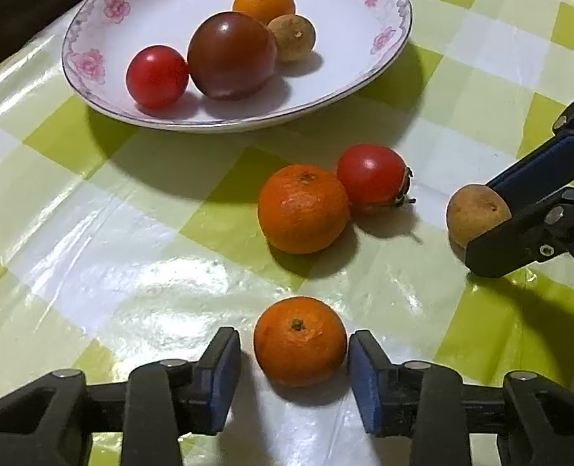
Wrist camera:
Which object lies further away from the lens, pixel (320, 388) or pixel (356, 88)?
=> Pixel (356, 88)
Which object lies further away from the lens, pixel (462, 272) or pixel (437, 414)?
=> Pixel (462, 272)
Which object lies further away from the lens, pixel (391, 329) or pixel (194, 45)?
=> Pixel (194, 45)
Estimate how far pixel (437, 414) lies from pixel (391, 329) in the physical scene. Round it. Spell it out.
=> Nine centimetres
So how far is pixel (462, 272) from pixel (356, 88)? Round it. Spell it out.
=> Eight centimetres
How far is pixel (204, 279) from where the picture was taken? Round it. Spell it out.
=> Eighteen centimetres
